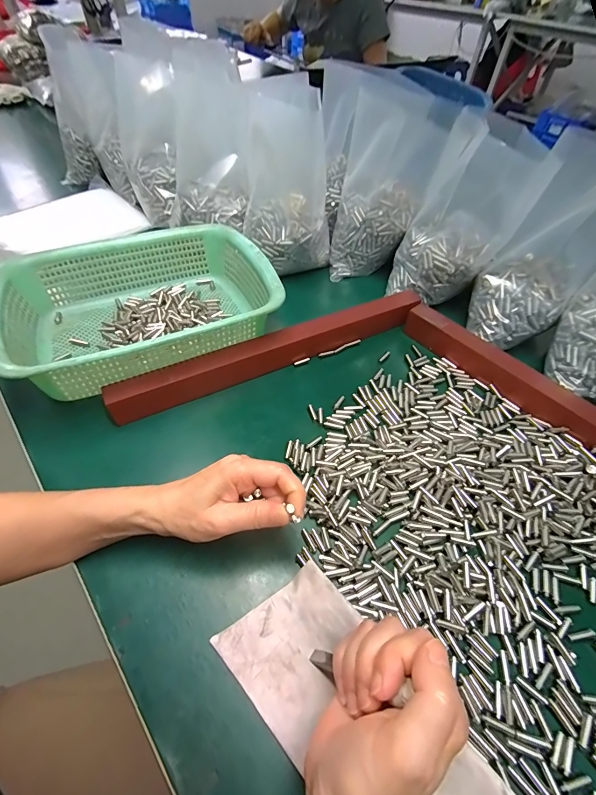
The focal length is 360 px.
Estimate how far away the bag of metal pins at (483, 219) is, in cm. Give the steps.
Edge pixels: (516, 124), (434, 305)
Actual size ~ 26.3 cm
Size in the image = sqrt((516 - 434)**2 + (305 - 124)**2) = 199 px
Depth = focal length * actual size / size in the image = 360 * 26.3 / 199 = 47.6 cm
